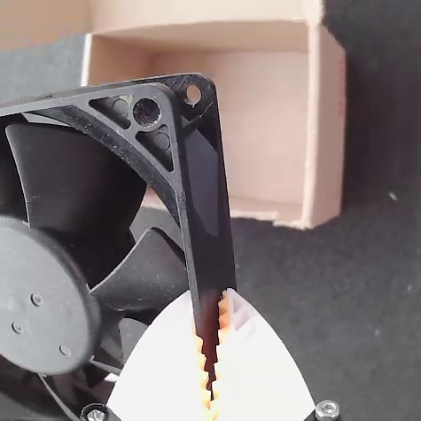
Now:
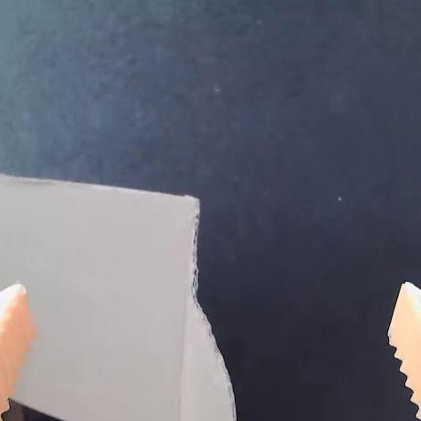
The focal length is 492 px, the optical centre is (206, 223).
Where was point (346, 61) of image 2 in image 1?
out of view
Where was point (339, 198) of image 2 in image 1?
out of view
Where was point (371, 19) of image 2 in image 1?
out of view
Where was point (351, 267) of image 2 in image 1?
out of view
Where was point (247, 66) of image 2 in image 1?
out of view
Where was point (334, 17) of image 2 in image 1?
out of view
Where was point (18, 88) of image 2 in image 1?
out of view
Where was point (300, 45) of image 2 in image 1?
out of view
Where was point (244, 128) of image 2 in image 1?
out of view
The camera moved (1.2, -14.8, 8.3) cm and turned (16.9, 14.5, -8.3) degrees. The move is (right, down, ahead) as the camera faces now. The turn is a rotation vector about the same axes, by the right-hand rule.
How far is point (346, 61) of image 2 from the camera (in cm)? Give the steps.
Match in image 1: out of view, so can't triangulate
Depth by eye ≈ 34.2 cm
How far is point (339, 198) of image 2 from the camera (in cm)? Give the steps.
Match in image 1: out of view, so can't triangulate
Depth by eye ≈ 31.8 cm
